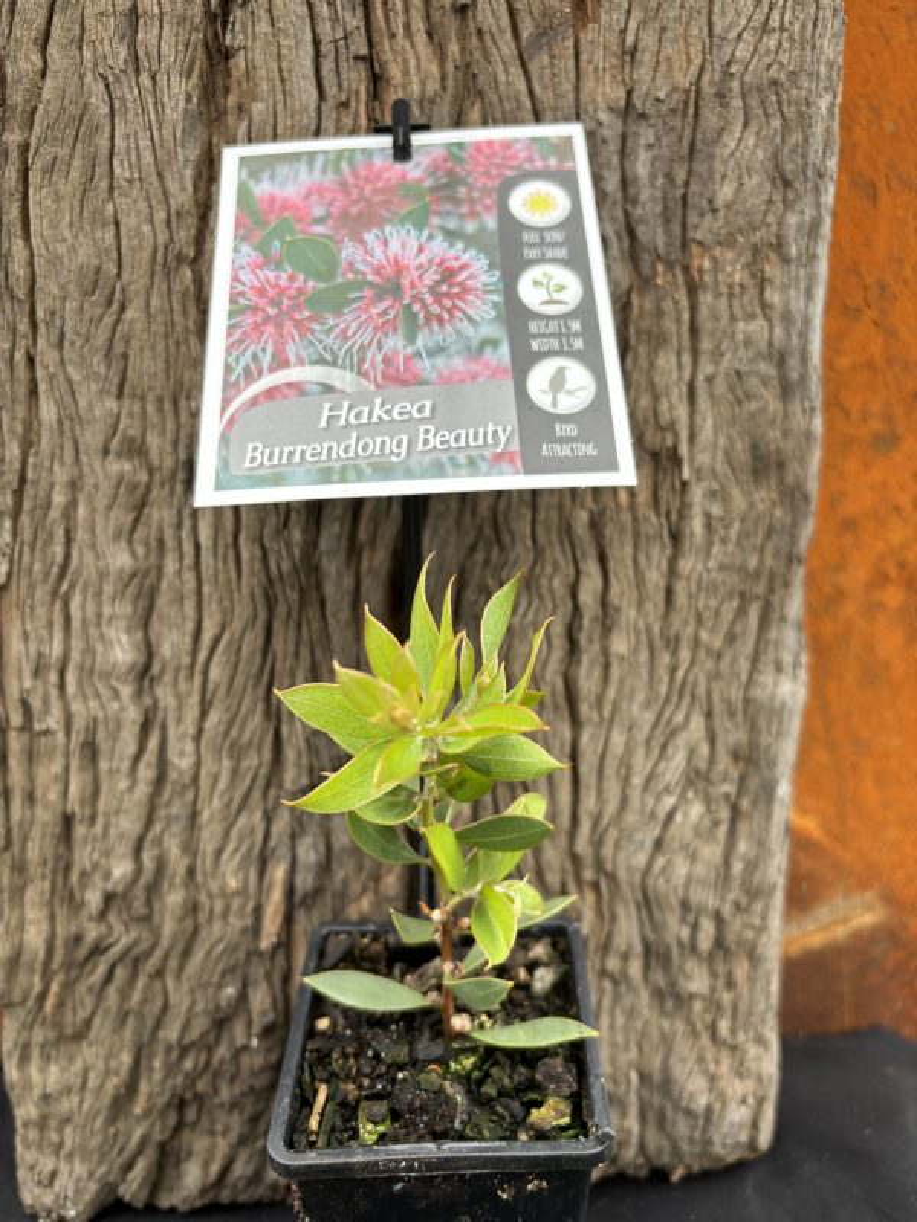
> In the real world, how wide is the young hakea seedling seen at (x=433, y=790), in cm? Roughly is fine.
Around 6 cm
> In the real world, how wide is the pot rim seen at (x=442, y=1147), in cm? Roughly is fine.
Around 7 cm
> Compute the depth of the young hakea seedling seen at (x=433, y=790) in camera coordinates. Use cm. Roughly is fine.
Around 36 cm
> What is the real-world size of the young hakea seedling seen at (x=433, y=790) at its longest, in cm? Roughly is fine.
Around 10 cm
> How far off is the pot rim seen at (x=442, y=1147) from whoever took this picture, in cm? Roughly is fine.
Around 36 cm
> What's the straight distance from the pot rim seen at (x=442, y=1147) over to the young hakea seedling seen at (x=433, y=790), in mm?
Around 76 mm
